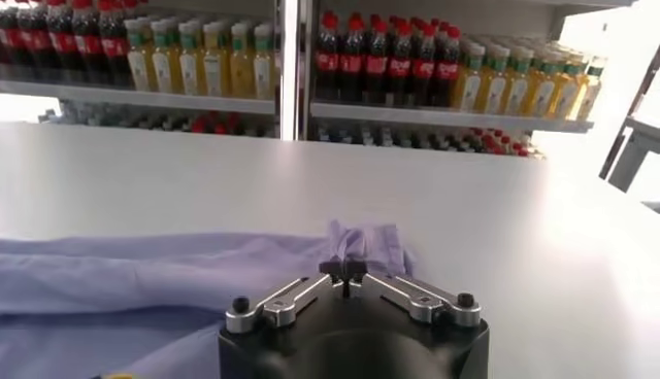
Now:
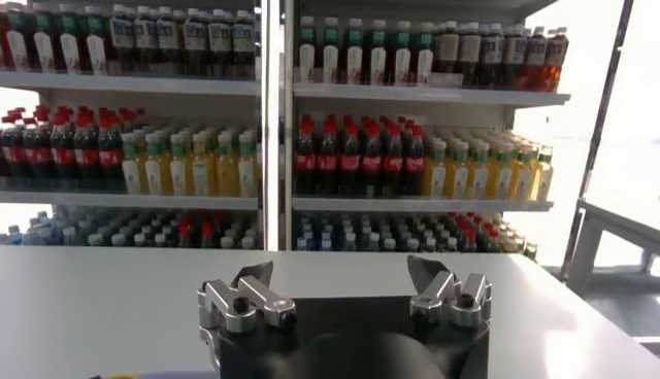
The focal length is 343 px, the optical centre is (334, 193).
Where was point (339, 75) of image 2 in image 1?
out of view
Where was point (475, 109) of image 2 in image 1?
[520, 15]
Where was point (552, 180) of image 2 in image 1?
[597, 98]
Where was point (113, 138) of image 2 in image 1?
[116, 25]
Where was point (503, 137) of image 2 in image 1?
[549, 46]
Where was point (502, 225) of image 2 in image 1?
[530, 147]
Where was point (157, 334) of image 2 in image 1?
[174, 205]
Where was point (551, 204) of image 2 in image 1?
[590, 125]
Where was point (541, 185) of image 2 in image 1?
[584, 103]
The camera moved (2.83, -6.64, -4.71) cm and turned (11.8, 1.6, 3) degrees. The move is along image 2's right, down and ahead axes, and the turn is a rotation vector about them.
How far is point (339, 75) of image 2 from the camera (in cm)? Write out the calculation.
In image 1: out of view, so can't triangulate
Depth by eye: about 107.8 cm
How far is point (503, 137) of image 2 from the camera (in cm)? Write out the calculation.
In image 1: (549, 46)
Lens distortion: small
Corrected for the turn = (549, 46) rotated by (-11.8, -1.6, -3) degrees = (517, 116)
Parallax in y = 116 - 137 = -21 px
Pixels from centre = 116 - 193 = -77 px
Depth = (focal length * move down - pixels from centre * move ahead) / parallax = (343 * (-6.64) - (-77) * (-4.71)) / (-21) = (-2277.52 - 362.67) / (-21) = -2640.19 / (-21) = 125.7 cm
